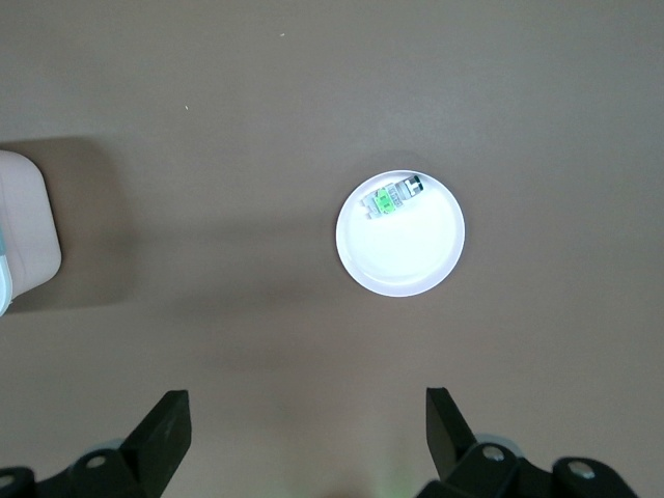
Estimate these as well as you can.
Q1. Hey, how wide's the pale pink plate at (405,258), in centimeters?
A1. 18.6

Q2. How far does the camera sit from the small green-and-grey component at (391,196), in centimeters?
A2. 55.3

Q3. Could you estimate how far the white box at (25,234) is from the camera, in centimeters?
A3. 52.3

